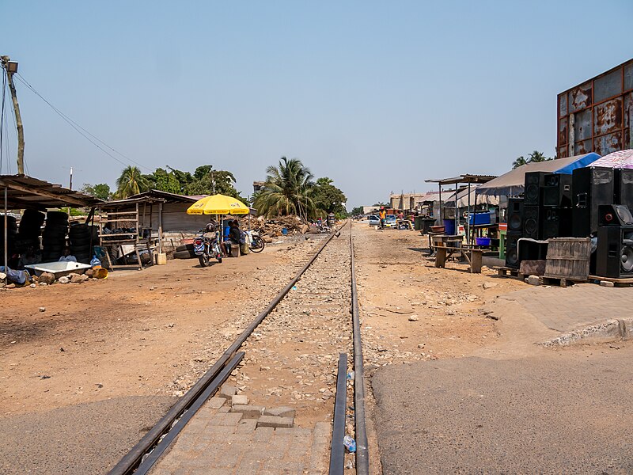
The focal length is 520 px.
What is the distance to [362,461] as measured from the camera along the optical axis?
11.0 ft

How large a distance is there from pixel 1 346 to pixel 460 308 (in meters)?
6.95

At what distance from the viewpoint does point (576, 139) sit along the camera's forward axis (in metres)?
21.3

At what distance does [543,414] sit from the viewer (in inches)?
163

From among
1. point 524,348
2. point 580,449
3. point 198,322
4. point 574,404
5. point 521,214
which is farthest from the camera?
point 521,214

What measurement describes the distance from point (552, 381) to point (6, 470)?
14.8ft

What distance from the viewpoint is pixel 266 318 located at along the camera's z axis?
27.1 feet

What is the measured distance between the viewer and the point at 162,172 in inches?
2258

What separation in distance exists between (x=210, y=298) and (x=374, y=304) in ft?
11.1

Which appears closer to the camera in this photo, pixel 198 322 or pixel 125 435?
pixel 125 435

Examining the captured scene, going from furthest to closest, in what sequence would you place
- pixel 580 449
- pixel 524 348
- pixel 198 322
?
pixel 198 322
pixel 524 348
pixel 580 449

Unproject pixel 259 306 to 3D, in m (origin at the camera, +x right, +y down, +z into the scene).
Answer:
(-1.02, 1.24, 9.41)

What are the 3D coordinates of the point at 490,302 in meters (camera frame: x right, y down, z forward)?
(3.03, 1.14, 9.16)

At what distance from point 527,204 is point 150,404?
10068mm

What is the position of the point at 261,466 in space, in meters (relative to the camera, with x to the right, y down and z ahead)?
(-0.36, 1.49, 3.42)

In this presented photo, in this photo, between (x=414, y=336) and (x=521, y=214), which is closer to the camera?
(x=414, y=336)

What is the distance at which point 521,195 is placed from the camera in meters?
14.6

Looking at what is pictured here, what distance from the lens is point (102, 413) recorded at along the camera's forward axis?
439 cm

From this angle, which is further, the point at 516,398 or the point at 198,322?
the point at 198,322

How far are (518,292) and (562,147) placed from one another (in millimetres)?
15362

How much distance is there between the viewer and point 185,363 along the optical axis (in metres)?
5.88

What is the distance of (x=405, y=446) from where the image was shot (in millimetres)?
3664

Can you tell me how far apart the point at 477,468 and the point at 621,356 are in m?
3.23
